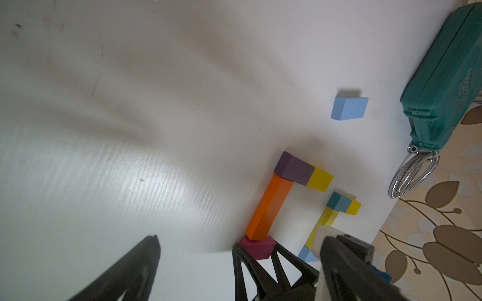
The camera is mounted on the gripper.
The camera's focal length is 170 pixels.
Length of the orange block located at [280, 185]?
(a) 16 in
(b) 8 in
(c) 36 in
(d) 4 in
d

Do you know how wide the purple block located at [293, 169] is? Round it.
1 in

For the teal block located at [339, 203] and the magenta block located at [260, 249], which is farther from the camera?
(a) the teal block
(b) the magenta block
a

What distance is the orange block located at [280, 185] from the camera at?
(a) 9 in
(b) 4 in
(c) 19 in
a

